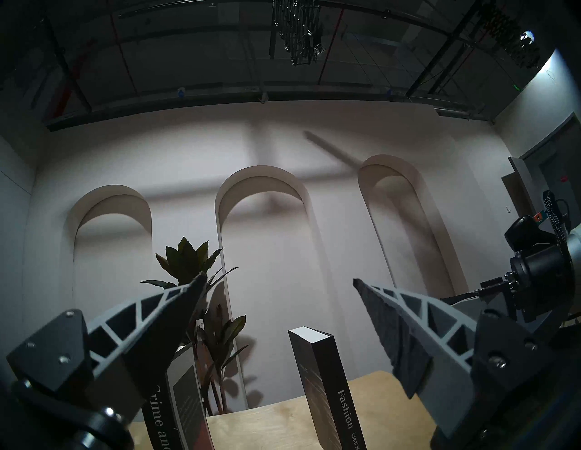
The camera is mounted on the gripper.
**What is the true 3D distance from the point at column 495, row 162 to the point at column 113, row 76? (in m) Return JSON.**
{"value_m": 6.22}

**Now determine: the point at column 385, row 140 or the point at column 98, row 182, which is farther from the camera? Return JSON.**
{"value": "point at column 385, row 140"}

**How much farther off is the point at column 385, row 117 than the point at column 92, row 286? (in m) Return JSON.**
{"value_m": 0.88}

